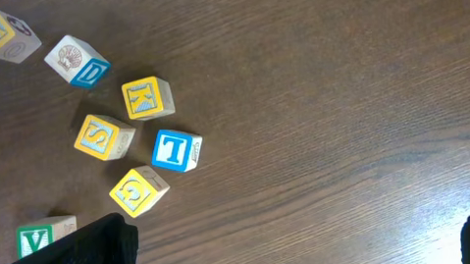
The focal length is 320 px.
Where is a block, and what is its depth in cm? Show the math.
Pixel: (79, 64)
Endpoints: (63, 78), (91, 47)
Size in pixels = √((91 - 63)² + (78 - 47)²) = 42 px
Actual size ≈ 3.4 cm
Depth = focal length · actual size / size in pixels = 320 · 3.4 / 42 = 25.9 cm
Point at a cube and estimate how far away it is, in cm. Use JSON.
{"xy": [105, 135], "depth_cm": 26.6}
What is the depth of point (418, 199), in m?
0.291
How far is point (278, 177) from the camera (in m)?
0.293
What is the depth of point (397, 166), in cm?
29.3
